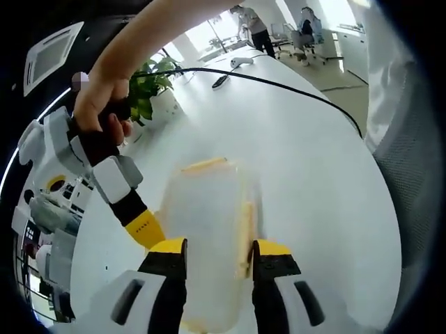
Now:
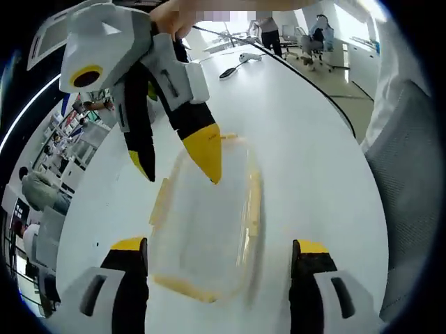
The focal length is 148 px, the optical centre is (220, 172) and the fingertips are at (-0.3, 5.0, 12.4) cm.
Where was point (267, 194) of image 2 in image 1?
[265, 207]
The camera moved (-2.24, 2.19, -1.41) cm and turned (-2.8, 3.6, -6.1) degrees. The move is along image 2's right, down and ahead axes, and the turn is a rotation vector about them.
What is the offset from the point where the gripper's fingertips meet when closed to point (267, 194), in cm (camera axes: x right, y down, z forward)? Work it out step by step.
Match in image 1: (265, 207)
Lens distortion: too large to triangulate
Depth ≈ 19.7 cm
Right of the camera ≈ 6.5 cm
Down from the camera ≈ 3.1 cm
From the fingertips = (right, down, depth) − fingertips = (6.5, 3.1, 19.7) − (-0.3, 5.0, 12.4) = (6.8, -1.9, 7.3) cm
Between the fingers? no
